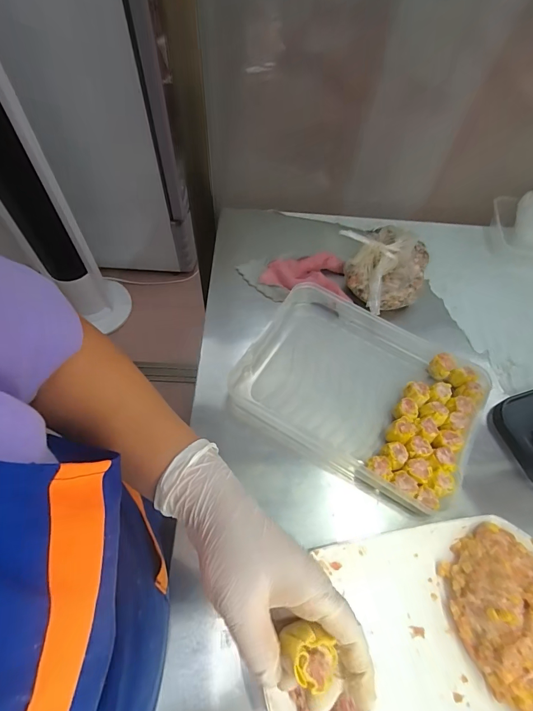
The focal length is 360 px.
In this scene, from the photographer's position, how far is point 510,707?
1.111ft

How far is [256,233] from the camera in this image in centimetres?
69.4

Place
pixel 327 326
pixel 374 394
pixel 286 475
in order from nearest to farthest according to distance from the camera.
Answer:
pixel 286 475 → pixel 374 394 → pixel 327 326

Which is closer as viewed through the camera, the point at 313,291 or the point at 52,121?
the point at 313,291

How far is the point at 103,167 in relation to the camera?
1.190 m

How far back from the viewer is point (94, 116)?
39.27 inches

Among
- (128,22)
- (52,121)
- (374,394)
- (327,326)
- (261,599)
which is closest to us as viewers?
(261,599)

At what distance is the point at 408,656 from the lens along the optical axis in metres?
0.358

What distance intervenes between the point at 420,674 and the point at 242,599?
28.4 centimetres

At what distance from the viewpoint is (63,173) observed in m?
1.211

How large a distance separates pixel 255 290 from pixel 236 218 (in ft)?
0.612

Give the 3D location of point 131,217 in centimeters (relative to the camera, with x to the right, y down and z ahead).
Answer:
(-50.9, -52.2, 137.5)

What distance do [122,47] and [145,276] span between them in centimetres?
93.4

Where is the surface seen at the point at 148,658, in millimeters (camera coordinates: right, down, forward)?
(-93, 238, 286)

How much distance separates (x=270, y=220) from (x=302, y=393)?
36.4cm

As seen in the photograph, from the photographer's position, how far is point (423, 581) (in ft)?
1.279

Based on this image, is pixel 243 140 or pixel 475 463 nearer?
pixel 475 463

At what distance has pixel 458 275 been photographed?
63.3cm

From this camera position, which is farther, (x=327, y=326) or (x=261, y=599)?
(x=327, y=326)

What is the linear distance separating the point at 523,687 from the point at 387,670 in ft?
0.379

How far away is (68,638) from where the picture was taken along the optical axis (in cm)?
15.3

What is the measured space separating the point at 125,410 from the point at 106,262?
148.4cm

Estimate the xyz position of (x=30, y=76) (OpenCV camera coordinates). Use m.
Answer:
(-0.579, -0.685, 0.892)
